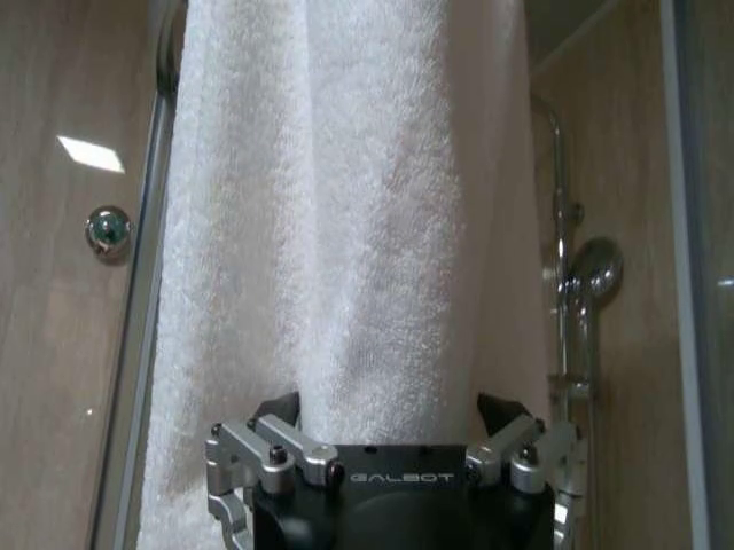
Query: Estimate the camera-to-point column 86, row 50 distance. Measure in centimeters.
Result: approximately 81.5 cm
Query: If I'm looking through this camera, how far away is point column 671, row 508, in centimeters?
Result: approximately 60.6 cm
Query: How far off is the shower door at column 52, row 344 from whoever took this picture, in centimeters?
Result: approximately 77.2 cm
